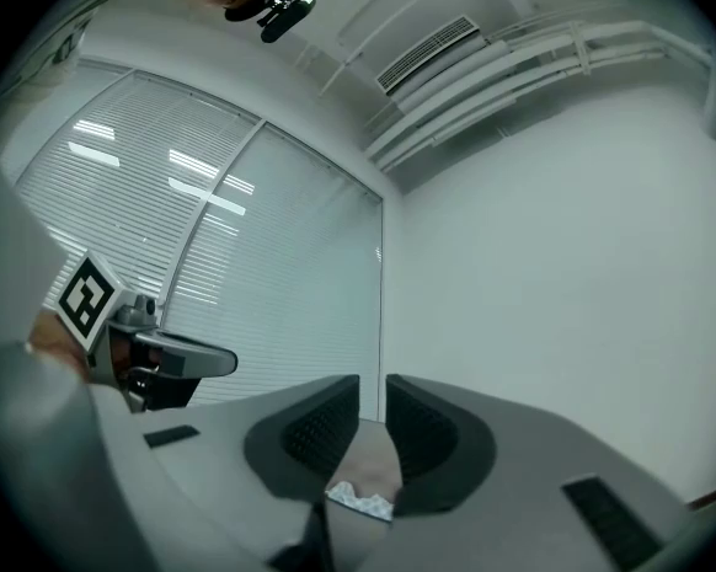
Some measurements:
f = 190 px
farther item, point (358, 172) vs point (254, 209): point (358, 172)
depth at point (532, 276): 0.759 metres
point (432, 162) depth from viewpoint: 1.573 metres
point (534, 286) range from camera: 0.741 metres
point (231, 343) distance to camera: 0.634 metres
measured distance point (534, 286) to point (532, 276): 0.056 metres
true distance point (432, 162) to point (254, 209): 1.699 metres
